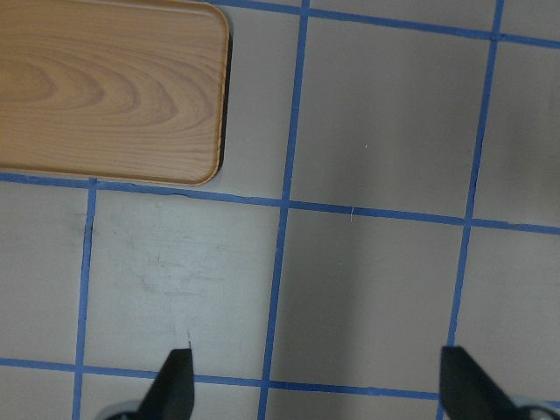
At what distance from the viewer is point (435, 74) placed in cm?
51.5

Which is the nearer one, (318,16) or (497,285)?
(318,16)

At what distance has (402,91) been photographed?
51.4 cm

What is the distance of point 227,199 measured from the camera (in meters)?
0.514

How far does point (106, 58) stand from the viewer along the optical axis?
0.494 metres

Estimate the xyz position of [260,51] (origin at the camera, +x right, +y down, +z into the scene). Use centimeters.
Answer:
(-2.9, -19.7, 50.3)

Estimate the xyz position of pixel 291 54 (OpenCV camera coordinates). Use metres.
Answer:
(0.010, -0.193, 0.505)

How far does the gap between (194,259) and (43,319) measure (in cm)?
20.8

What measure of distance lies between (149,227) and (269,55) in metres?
0.263

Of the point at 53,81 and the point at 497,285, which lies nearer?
the point at 53,81

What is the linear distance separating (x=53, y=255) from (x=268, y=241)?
0.890 ft

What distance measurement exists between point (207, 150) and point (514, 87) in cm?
40.2

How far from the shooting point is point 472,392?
0.396ft

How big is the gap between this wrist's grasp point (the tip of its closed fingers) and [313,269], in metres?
0.367

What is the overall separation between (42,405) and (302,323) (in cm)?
35.5

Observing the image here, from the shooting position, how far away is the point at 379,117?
1.691 ft

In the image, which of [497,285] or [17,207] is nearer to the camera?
[17,207]

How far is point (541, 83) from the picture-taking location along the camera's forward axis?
20.53 inches

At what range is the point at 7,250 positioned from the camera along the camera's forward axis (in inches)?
19.96

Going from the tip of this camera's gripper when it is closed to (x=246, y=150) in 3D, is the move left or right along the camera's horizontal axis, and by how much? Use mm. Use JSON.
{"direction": "left", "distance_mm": 59}

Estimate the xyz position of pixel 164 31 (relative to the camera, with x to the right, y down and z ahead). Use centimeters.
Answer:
(-14.7, -21.8, 49.5)

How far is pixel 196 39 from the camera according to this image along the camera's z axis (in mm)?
498

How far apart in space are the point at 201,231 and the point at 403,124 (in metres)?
0.292

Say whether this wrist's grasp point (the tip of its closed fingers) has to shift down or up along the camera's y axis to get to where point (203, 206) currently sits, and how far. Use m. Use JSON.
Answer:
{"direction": "up", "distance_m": 0.062}

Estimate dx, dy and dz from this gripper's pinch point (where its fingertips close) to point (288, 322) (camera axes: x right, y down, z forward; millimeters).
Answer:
(-6, 90, 369)
